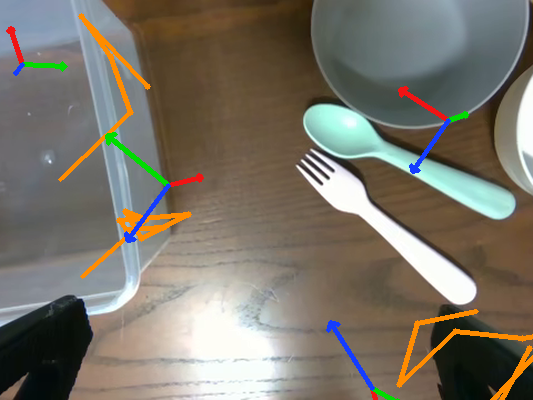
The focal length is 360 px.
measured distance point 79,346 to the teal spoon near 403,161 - 22.5 cm
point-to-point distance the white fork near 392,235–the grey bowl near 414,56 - 12.6 cm
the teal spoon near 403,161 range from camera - 25.2 cm
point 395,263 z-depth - 26.8 cm
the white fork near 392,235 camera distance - 26.3 cm
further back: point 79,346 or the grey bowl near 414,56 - the grey bowl near 414,56
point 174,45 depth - 25.8 cm
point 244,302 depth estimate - 27.8 cm
